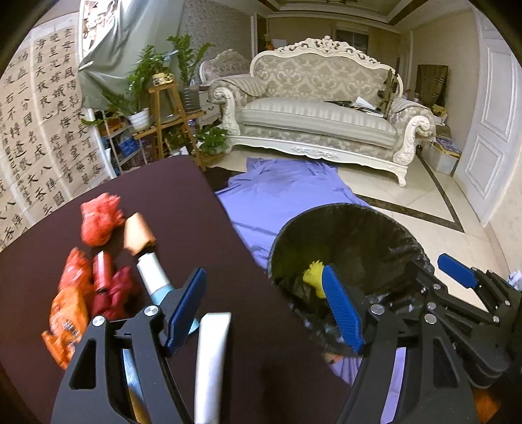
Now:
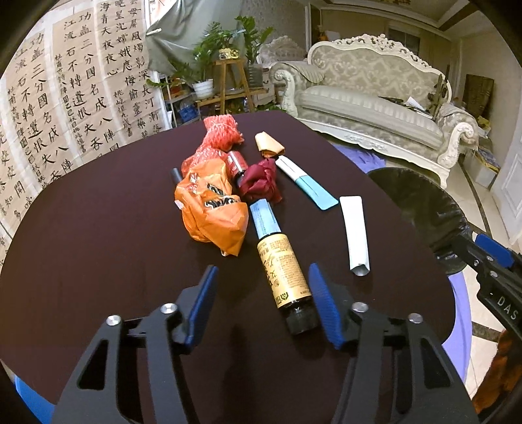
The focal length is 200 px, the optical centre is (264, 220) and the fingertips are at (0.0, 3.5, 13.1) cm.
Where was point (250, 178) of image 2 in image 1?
[99, 309]
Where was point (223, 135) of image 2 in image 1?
[94, 228]
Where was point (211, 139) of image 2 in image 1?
[86, 234]
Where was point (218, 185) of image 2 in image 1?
[74, 321]
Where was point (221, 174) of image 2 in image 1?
[76, 305]
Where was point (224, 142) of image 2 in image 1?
[96, 237]
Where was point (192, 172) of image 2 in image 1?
[55, 304]
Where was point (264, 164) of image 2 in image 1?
[117, 282]
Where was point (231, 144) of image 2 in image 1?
[107, 234]
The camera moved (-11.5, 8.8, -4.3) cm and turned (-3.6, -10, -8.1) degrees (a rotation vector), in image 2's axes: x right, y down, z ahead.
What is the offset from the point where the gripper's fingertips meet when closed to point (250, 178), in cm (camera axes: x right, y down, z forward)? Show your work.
In image 1: (99, 309)
Lens distortion: too large to triangulate
Estimated depth: about 18.2 cm
Right of the camera = (x - centre x) * depth / focal length = (250 - 264) * 18.2 / 200 = -1.3 cm
Down from the camera = (y - centre y) * depth / focal length = (178 - 220) * 18.2 / 200 = -3.8 cm
From the fingertips = (right, down, depth) - fingertips = (-1.3, -3.8, 18.2) - (0.0, 3.5, 13.1) = (-1.3, -7.3, 5.1) cm
Between the fingers? no
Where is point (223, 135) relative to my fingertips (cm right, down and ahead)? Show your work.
In image 1: (94, 228)
Lens distortion: too large to triangulate
Estimated depth: about 25.4 cm
Right of the camera: about -5.6 cm
Down from the camera: about -11.6 cm
From the fingertips = (right, down, depth) - fingertips = (-5.6, -11.6, 25.4) - (0.0, 3.5, 13.1) = (-5.6, -15.1, 12.3) cm
Between the fingers? no
